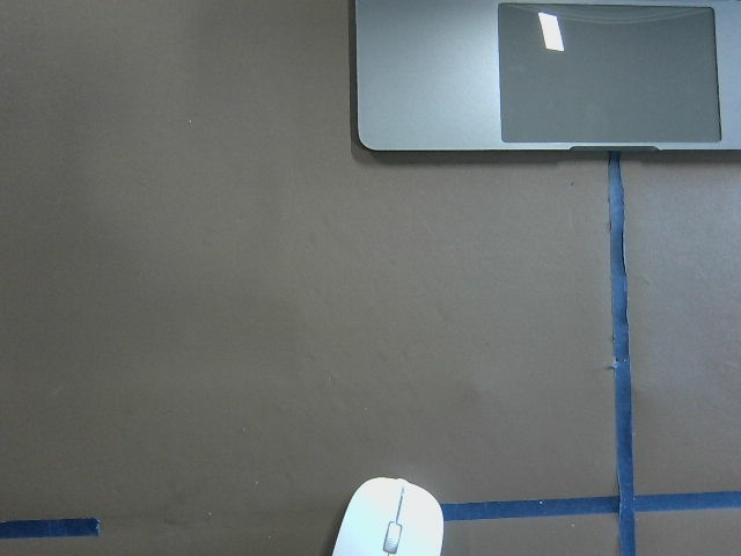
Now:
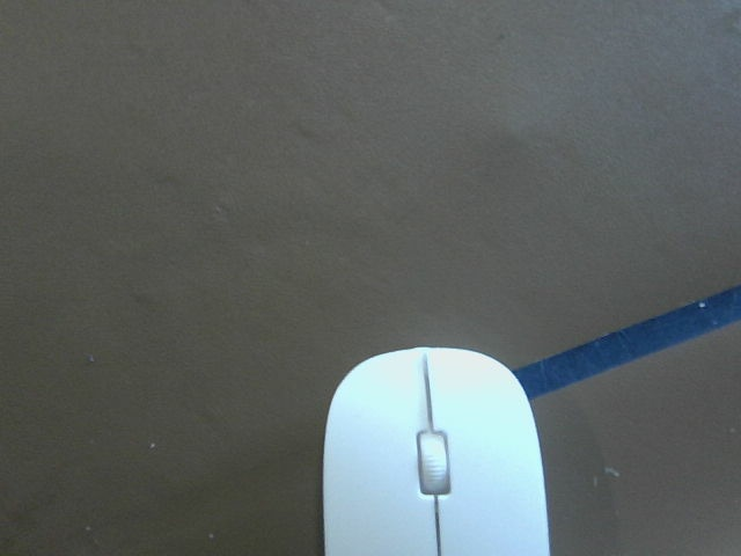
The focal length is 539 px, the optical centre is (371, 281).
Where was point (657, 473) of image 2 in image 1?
out of view
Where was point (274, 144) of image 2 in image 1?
[366, 357]
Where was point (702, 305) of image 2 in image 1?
[541, 502]
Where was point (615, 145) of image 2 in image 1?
[523, 412]
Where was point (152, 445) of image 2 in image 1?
[256, 482]
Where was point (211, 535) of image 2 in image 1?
[268, 537]
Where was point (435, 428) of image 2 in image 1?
[398, 522]
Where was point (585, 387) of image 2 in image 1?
[473, 524]
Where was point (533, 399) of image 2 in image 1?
[446, 521]
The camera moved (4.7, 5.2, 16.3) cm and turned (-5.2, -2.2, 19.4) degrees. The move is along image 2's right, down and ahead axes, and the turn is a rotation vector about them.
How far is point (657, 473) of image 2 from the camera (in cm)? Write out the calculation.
In image 1: out of view, so can't triangulate
Estimated depth ≈ 15.9 cm
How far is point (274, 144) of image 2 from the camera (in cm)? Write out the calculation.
In image 1: (366, 357)
Lens distortion: small
Without the rotation = (366, 357) rotated by (5.2, 2.2, -19.4) degrees = (403, 302)
Parallax in y = 302 - 144 = 158 px
Pixels from centre = 302 - 281 = 21 px
Depth = (focal length * move down - pixels from centre * move ahead) / parallax = (539 * 5.2 - 21 * 16.3) / 158 = (2802.8 - 342.3) / 158 = 2460.5 / 158 = 15.6 cm
